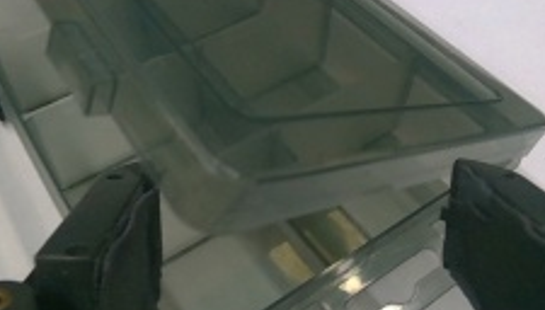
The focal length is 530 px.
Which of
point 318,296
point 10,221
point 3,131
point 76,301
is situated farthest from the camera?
point 3,131

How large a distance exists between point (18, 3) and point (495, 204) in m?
0.20

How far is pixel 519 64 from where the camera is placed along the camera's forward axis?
9.92 inches

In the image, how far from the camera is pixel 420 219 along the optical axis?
14.0cm

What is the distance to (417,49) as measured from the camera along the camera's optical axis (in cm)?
19.4

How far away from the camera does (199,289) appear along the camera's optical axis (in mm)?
176

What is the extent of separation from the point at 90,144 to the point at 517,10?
0.22 meters

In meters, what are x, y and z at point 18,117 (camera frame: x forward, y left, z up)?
(0.175, 0.086, 0.013)

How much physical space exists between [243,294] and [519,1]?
0.22m

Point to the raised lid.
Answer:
(231, 30)

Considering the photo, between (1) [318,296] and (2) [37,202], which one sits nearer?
(1) [318,296]

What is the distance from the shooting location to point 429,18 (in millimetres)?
271

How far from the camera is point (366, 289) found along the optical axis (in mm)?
141

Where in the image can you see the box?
[231,115]

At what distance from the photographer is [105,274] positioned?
2.68 inches

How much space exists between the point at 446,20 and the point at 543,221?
21.3 cm

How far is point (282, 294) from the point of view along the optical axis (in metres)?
0.18

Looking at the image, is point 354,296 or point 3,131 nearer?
point 354,296

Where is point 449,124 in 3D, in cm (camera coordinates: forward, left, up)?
(17.7, -5.9, 1.0)
